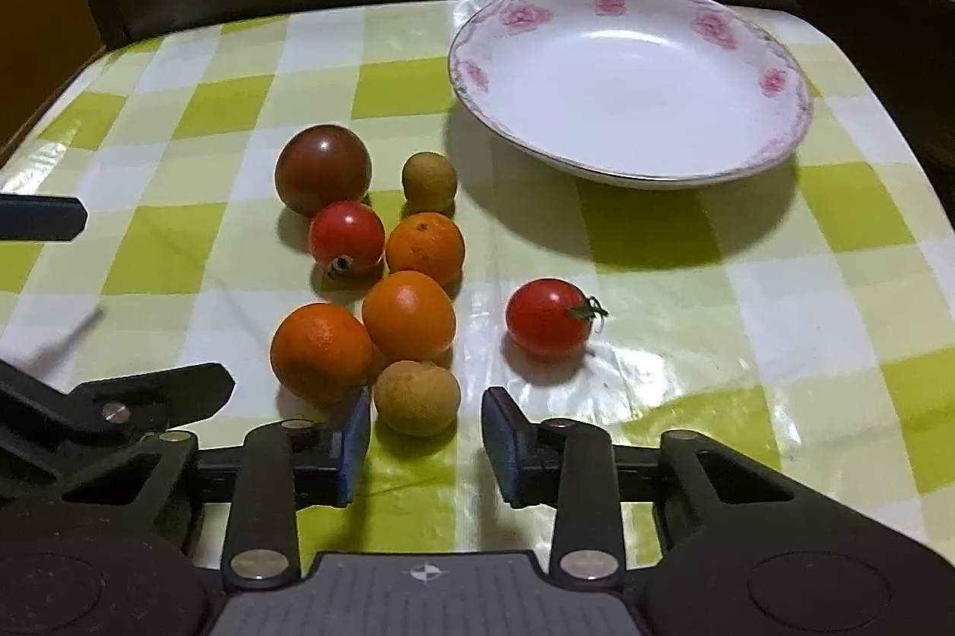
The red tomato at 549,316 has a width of 29 mm.
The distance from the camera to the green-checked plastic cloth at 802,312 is 186 mm.
